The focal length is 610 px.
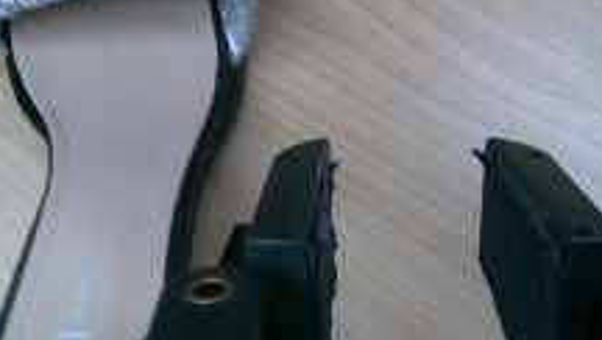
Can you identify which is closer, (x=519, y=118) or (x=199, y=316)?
(x=199, y=316)

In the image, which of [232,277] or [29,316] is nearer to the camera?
[232,277]

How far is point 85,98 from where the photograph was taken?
214mm

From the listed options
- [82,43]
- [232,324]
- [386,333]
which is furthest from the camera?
[82,43]

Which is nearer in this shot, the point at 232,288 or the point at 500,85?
the point at 232,288

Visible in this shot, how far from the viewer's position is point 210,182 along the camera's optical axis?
0.714 ft

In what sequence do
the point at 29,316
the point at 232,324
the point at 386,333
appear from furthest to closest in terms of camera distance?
the point at 386,333
the point at 29,316
the point at 232,324

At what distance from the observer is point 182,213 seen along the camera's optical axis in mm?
181

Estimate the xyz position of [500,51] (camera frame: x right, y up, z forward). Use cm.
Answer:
(7.2, 4.3, 21.0)

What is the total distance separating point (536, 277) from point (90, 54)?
0.19 m

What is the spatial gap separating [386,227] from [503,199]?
116mm

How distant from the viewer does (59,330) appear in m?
0.17

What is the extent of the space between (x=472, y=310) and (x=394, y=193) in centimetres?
4.6

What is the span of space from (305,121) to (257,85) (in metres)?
0.02

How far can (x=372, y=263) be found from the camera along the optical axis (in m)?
0.20

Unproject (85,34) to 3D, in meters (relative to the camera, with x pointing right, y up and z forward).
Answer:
(-0.076, 0.048, 0.222)

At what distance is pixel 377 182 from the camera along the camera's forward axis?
0.21m

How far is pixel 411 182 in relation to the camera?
0.672 feet

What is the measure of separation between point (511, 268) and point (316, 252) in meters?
0.03

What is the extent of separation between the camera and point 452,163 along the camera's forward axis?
0.20m

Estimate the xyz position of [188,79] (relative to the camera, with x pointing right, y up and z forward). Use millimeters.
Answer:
(-38, 31, 210)

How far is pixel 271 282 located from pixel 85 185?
131 millimetres

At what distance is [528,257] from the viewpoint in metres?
0.08
